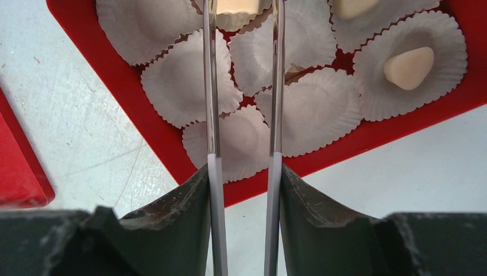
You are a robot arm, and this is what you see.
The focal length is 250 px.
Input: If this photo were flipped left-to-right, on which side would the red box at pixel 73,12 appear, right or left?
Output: right
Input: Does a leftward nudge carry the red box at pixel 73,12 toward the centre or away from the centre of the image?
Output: away from the centre
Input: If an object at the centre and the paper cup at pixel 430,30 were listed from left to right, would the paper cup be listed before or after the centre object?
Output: after
